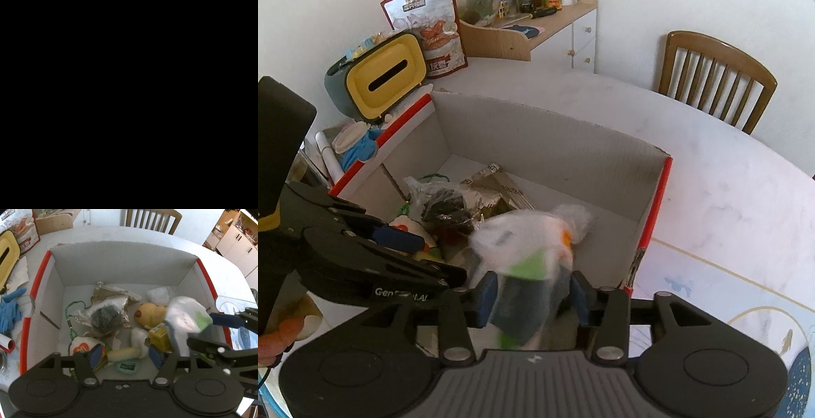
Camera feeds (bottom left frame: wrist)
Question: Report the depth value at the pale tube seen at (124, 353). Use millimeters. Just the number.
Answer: 168

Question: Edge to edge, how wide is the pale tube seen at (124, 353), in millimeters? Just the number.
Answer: 18

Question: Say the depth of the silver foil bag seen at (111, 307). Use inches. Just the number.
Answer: 7

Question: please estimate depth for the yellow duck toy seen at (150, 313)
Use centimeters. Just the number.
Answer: 19

